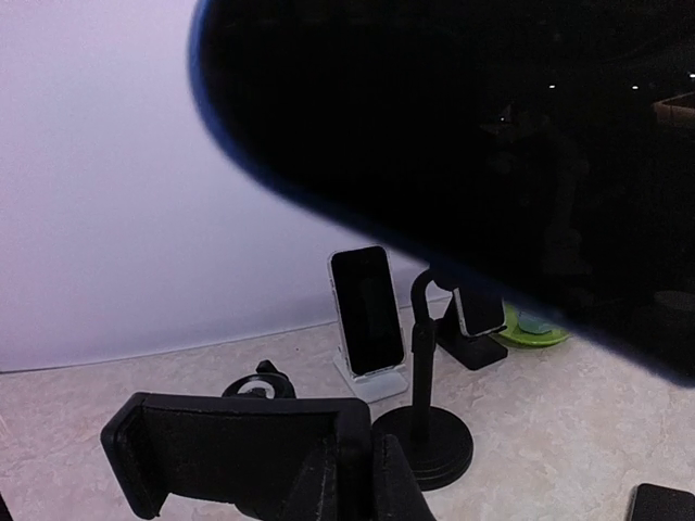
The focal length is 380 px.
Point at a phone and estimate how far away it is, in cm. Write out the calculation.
Position in the image: (361, 271)
Opposite edges: (356, 250), (377, 371)
Span in the image = √((377 − 356)² + (371 − 250)²) = 123 px
Physical span ≈ 14.5 cm
Distance from the camera = focal length × physical span / span in the image = 380 × 14.5 / 123 = 44.8 cm
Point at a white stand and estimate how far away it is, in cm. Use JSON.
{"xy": [384, 384], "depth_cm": 45.9}
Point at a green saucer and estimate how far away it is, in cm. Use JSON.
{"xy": [519, 339], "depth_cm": 51.6}
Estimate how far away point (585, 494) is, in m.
0.263
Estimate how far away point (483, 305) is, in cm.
49.1
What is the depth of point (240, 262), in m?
0.591
